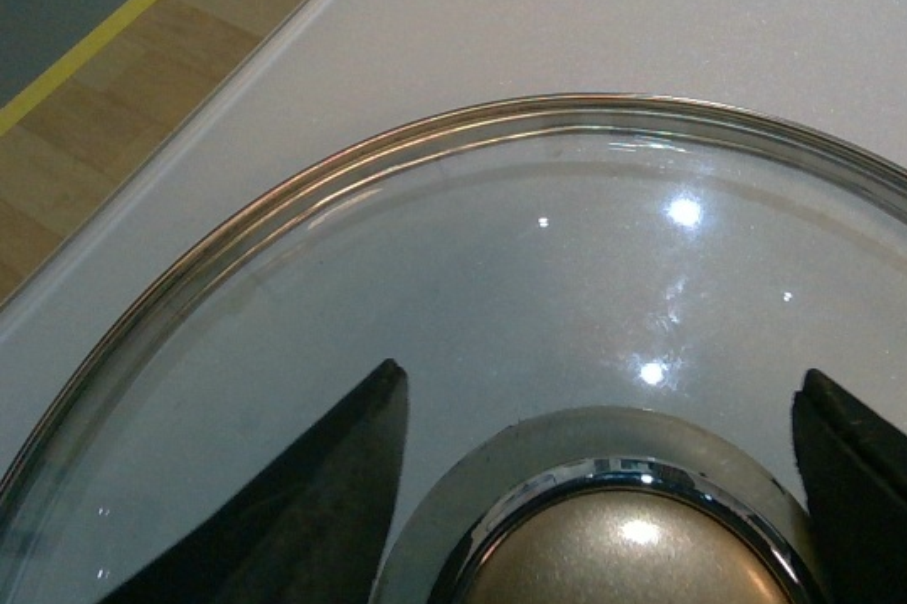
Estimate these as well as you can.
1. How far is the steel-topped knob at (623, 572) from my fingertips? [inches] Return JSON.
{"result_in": 1.4}
